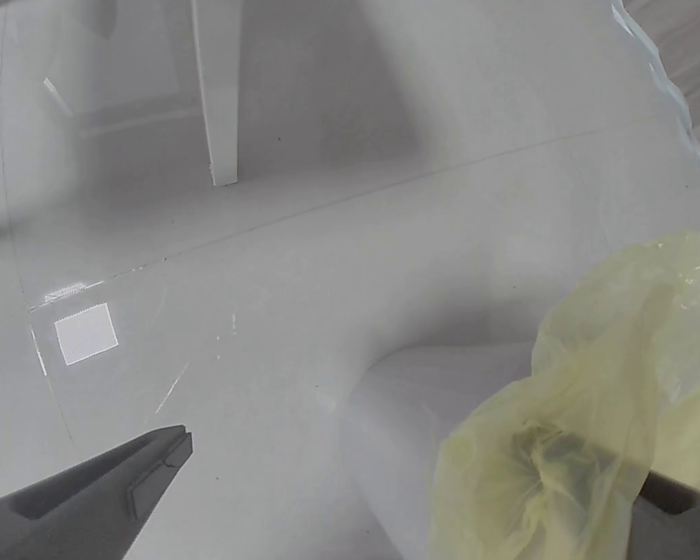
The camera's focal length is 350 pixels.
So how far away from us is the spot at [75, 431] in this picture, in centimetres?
About 28.1 cm.
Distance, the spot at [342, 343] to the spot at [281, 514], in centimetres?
approx 19.7 cm
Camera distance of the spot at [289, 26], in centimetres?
About 40.3 cm.
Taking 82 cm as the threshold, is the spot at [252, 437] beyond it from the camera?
no
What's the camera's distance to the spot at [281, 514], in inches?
The spot at [281, 514] sits about 13.1 in away.
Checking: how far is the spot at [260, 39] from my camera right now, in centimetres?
Somewhere near 38.8 cm.
